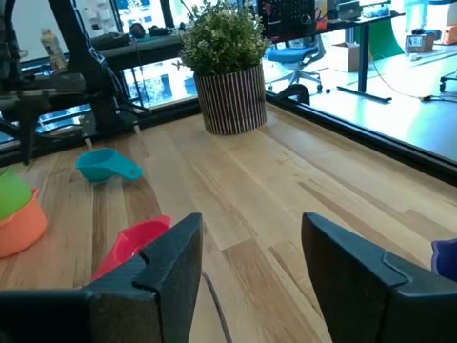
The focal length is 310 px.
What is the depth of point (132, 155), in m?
0.585
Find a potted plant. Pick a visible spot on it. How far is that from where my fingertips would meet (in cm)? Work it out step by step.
Where the fingertips would meet: pixel (256, 225), depth ~ 10.9 cm
Potted plant: pixel (226, 46), depth ~ 51.3 cm
Forward = object depth - fingertip depth = 51.3 - 10.9 = 40.4 cm
Right of the fingertips ~ -1.1 cm
Down from the fingertips ~ -23.0 cm
Distance = sqrt(forward**2 + right**2 + down**2) = sqrt(40.4**2 + (-1.1)**2 + (-23.0)**2) = 46.5 cm
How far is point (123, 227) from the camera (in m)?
0.388
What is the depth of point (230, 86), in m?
0.550
